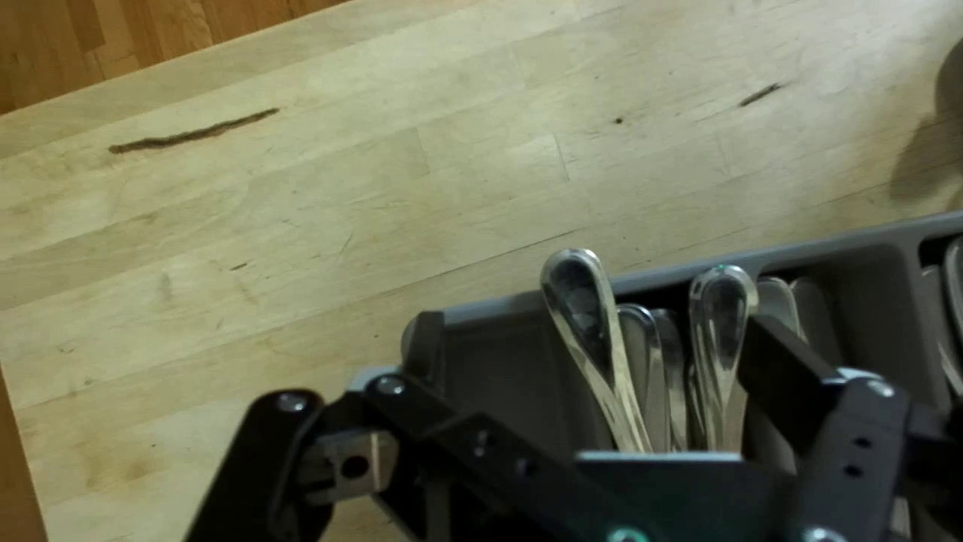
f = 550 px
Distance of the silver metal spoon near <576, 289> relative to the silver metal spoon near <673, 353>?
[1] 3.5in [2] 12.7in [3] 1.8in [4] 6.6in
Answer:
3
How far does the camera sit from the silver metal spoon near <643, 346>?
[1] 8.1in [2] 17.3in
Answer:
1
